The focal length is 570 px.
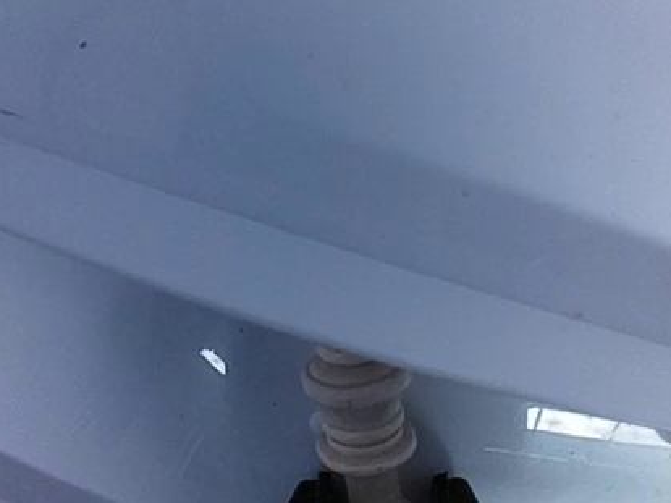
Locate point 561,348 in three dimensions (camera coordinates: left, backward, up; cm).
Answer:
(-3.5, -8.3, -1.5)

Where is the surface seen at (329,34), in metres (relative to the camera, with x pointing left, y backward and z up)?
(0.001, -0.077, 0.031)

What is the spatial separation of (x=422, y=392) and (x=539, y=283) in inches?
1.01

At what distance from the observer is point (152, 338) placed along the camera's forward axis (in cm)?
9.2

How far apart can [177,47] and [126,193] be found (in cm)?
2.3

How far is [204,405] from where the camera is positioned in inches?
3.73

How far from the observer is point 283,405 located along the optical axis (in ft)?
0.307

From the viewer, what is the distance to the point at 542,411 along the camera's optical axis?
0.297 ft

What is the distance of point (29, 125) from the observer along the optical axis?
0.275 feet

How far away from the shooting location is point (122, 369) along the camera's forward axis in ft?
0.309

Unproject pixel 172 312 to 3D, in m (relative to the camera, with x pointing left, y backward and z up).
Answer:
(0.027, -0.090, -0.010)

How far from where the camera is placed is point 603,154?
0.079m

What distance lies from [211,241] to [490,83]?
1.85 inches

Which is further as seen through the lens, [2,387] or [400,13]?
[2,387]

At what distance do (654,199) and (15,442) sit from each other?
12.7cm

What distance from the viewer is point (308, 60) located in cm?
7.9

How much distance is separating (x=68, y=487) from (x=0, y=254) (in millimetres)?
50

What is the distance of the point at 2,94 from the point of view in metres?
0.083
